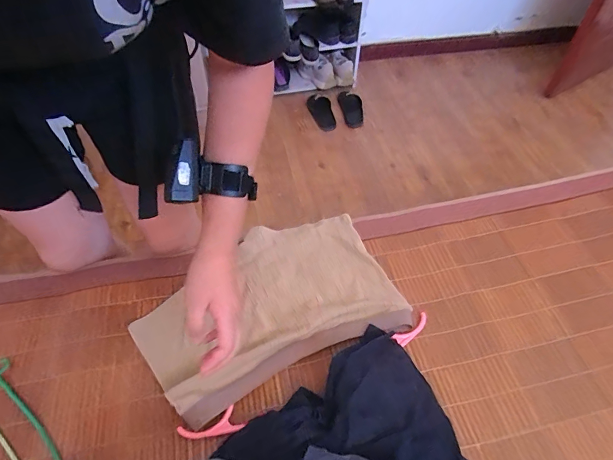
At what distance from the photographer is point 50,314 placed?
65.3cm

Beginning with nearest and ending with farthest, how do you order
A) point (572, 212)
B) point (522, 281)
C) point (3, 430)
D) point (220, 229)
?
point (220, 229)
point (3, 430)
point (522, 281)
point (572, 212)

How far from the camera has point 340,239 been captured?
721mm

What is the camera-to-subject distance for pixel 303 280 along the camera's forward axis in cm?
67.2

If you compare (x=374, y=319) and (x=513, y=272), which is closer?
(x=374, y=319)

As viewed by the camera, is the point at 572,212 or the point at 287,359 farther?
the point at 572,212

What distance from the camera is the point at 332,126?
1795 mm

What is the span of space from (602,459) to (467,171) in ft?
4.13

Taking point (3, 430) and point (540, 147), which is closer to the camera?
point (3, 430)

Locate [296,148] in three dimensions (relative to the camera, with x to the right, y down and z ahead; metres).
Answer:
(-0.044, -0.359, 1.692)

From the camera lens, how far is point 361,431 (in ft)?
1.50

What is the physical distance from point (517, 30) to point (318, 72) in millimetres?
1140

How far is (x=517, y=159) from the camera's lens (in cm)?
167.6

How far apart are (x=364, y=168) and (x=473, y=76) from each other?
959 mm

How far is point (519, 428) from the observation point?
0.55 m

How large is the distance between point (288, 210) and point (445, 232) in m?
0.81

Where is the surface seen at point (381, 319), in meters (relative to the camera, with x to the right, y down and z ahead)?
(0.123, 0.146, 0.629)

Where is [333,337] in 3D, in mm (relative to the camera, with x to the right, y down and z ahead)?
(43, 172, 615)

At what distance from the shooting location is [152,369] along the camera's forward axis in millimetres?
585

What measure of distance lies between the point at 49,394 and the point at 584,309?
2.825ft

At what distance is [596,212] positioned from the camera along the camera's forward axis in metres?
0.78

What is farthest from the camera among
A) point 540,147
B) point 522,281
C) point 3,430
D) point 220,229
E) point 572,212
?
point 540,147

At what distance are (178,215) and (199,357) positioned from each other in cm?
25.3
